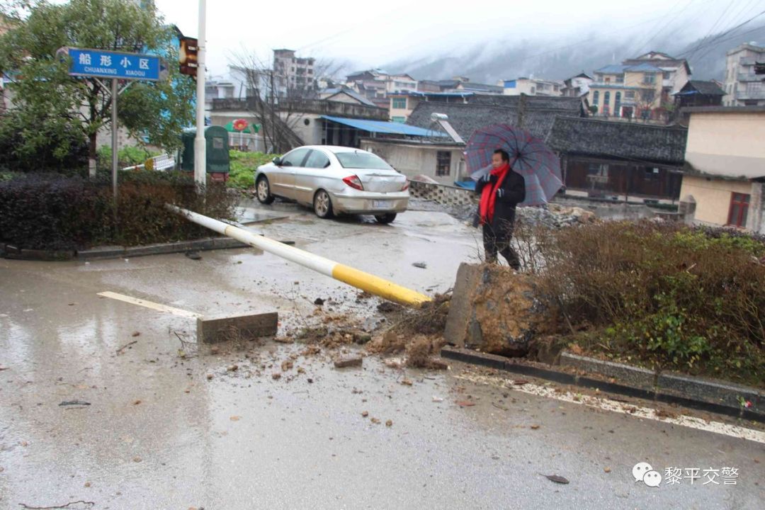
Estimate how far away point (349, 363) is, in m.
5.367
